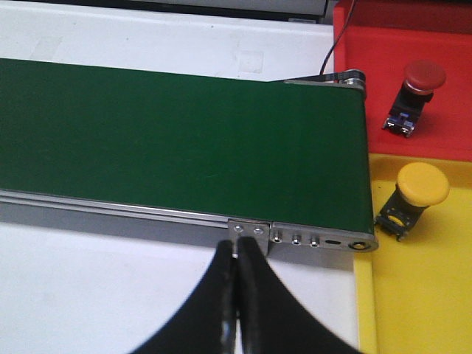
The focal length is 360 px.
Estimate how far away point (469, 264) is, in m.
0.325
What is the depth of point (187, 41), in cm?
50.2
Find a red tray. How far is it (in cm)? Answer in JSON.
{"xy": [389, 35], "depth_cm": 49.6}
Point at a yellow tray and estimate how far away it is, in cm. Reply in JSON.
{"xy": [415, 280], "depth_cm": 32.0}
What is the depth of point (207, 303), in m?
0.079
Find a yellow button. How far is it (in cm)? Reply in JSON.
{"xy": [423, 186], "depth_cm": 28.3}
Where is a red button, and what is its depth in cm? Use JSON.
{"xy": [425, 75], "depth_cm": 34.7}
